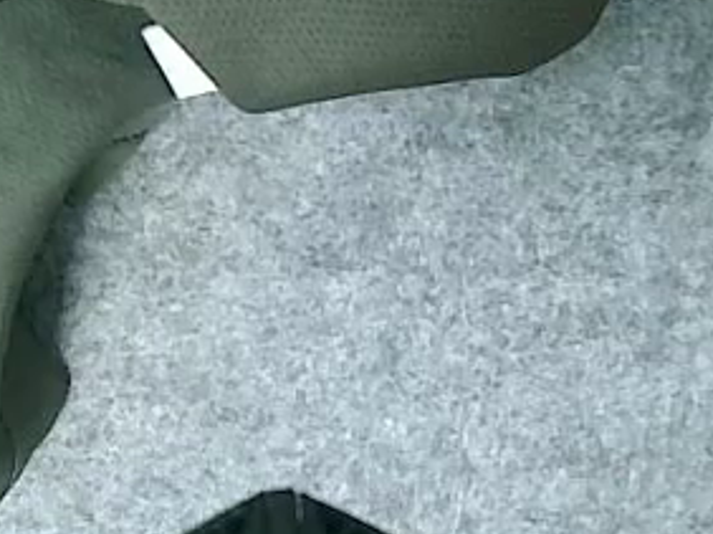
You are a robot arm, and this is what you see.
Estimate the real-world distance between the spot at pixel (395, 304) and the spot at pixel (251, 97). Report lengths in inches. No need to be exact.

Approximately 2 in.

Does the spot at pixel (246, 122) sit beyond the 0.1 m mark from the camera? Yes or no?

Yes.

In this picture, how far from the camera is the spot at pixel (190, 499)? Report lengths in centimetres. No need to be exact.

Approximately 23 cm.

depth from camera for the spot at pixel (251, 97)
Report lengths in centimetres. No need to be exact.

Approximately 18 cm.

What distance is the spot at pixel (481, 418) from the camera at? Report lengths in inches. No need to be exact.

Approximately 9 in.

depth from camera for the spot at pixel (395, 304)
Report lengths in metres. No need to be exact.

Approximately 0.21 m.

